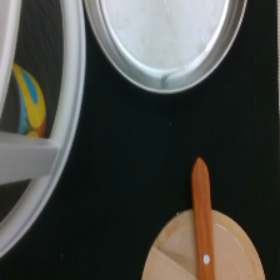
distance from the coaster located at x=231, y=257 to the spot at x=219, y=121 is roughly 9.1 cm
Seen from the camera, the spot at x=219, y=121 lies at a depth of 31.6 cm.
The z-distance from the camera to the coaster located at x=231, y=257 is 31.0 cm.
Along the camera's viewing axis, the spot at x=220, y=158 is 31.5 cm out.
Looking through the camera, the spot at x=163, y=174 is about 31.4 cm away.
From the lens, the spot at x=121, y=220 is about 31.2 cm away.
